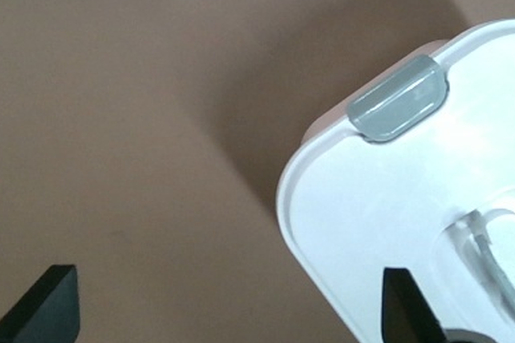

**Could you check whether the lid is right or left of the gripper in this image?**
right

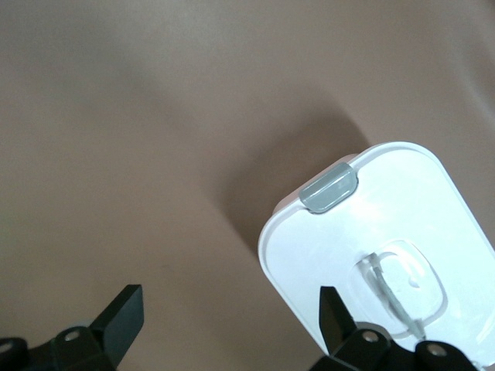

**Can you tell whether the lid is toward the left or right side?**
right

